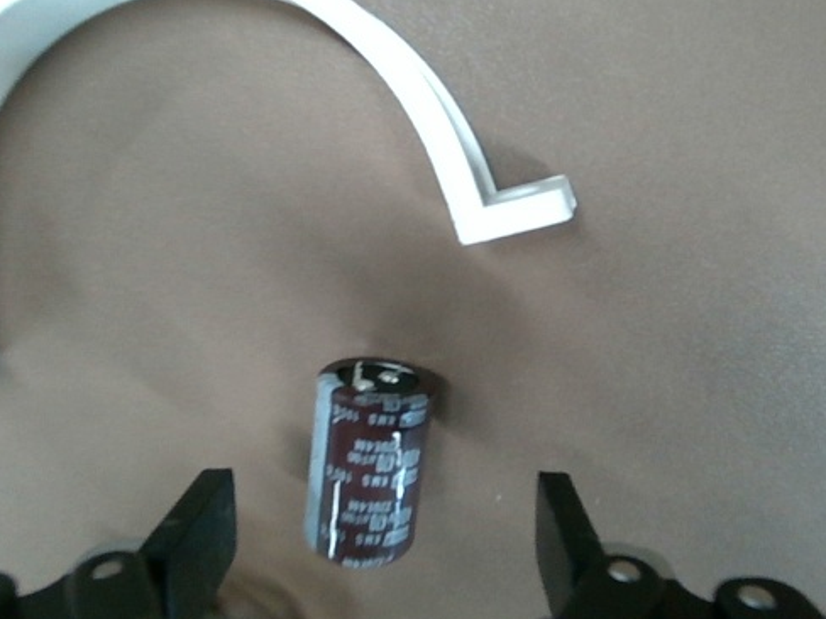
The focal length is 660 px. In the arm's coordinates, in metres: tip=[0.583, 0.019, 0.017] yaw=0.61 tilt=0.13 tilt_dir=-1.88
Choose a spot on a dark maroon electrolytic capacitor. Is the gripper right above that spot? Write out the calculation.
Dark maroon electrolytic capacitor: pixel (374, 460)
Spot straight below the gripper: (384, 518)
Offset right in the picture ≈ -0.001 m
Offset up in the picture ≈ 0.016 m
Picture right, in the arm's axes = (cos(yaw), sin(yaw)) = (cos(0.61), sin(0.61)) = (0.820, 0.573)
Picture up, in the arm's axes = (-sin(yaw), cos(yaw)) = (-0.573, 0.820)
Move = offset right × picture right + offset up × picture up = -0.001 × (0.820, 0.573) + 0.016 × (-0.573, 0.820) = (-0.010, 0.013) m
Target = tip + move = (0.583, 0.019) + (-0.010, 0.013) = (0.573, 0.032) m
Distance to move = √((-0.010)² + 0.013²) = 0.016 m
Lined up (within 0.02 m)? 0.016 < 0.02, so yes
